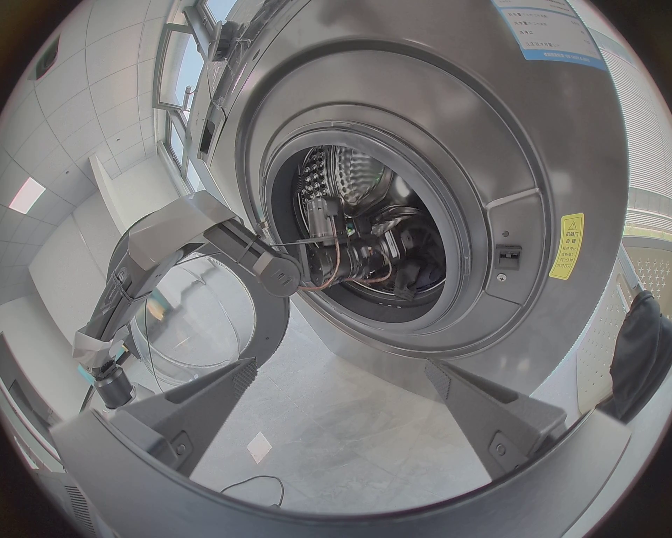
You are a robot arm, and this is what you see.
Can you tell how far point column 236, row 421 is from the camera (centimeters)?

53.0 cm

Can you tell how far point column 324, row 340 is from the camera (centimeters)?

60.3 cm

Can you tell how far point column 276, row 326 is from the camera (centimeters)?

41.6 cm

Can you tell how far point column 229, row 276 is from the camera (centimeters)?

34.0 cm

Can you tell how far point column 308, row 432 is from the camera (centimeters)?

43.7 cm

Can you tell how far point column 303, row 328 is from the camera (centimeters)?

85.8 cm

So how far away from us is point column 241, row 313 in this picture (centimeters)?

35.6 cm

